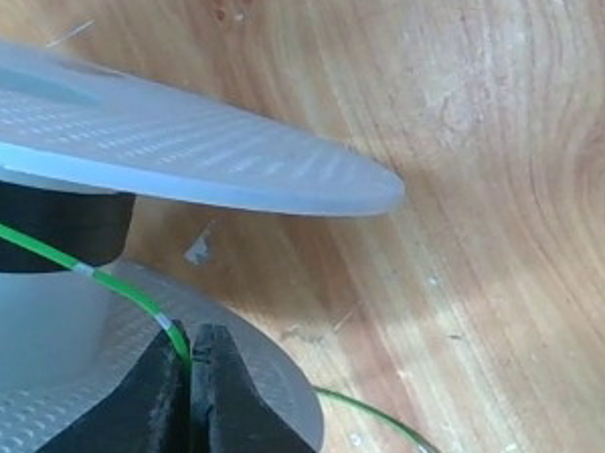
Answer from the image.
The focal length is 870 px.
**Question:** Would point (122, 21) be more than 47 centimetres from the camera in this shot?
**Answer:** No.

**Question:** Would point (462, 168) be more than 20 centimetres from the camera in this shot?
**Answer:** Yes.

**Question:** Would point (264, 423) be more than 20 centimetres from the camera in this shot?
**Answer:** No.

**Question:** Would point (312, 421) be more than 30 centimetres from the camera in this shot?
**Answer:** No.

